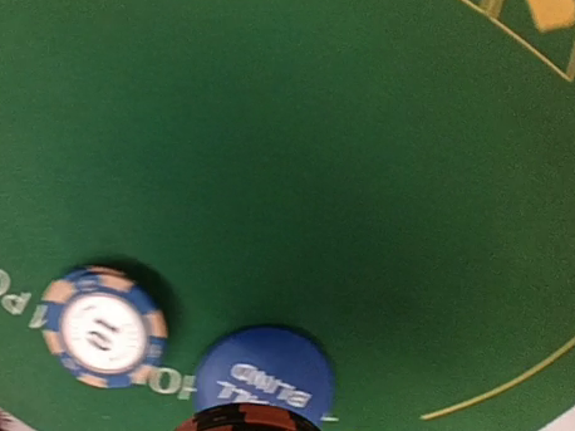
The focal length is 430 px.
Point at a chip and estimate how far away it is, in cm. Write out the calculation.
Position in the image: (106, 332)
Edges: (57, 281), (148, 373)
Apparent span = √((148 - 57)² + (373 - 281)²) = 129 px
True span ≈ 4.2 cm
Distance = focal length × true span / apparent span = 430 × 4.2 / 129 = 14.0 cm
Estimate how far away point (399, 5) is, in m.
0.124
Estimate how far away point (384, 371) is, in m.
0.146
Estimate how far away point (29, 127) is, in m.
0.130
